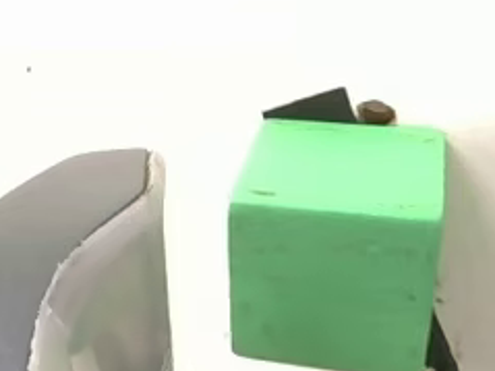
Prompt: Is the green cube at (338, 245)'s width under 20 mm? Yes or no?
Response: No

